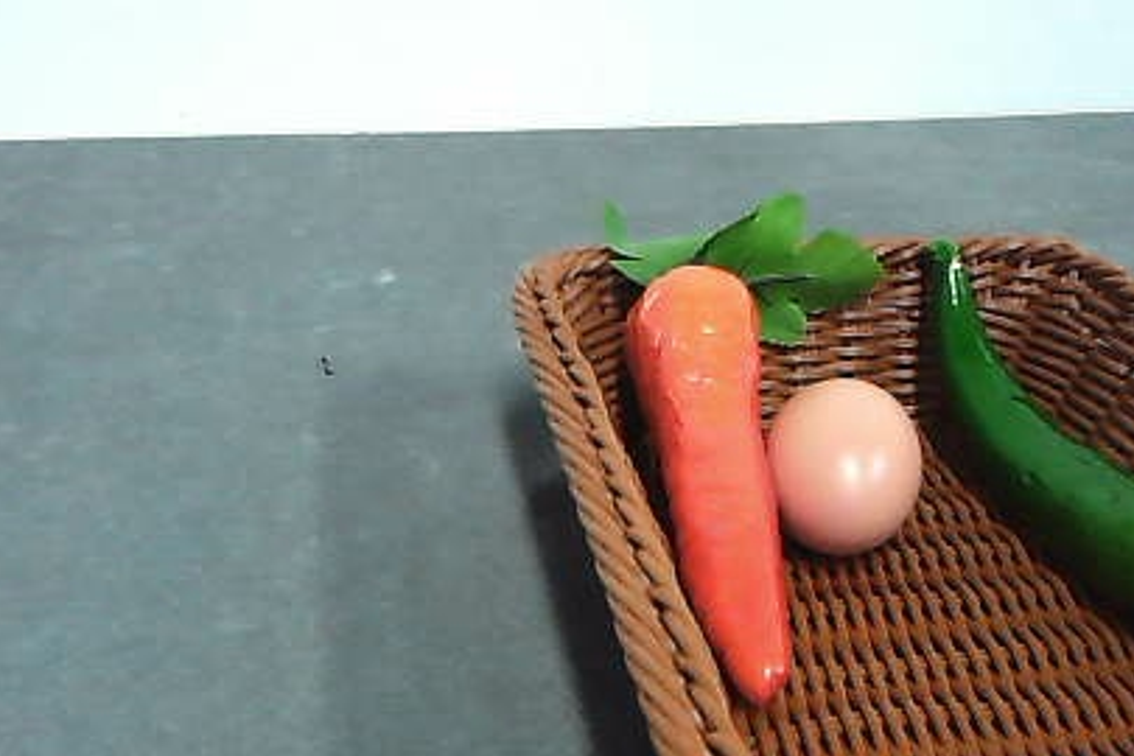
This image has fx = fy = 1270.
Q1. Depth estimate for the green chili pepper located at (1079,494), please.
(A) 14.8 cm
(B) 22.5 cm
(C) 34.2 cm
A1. C

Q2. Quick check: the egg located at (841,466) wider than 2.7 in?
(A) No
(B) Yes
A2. A

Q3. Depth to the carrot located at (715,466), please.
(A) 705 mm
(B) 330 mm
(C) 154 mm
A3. B

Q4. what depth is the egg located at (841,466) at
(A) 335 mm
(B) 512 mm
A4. A

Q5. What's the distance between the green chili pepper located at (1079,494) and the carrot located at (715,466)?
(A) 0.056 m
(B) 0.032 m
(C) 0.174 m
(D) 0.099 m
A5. D

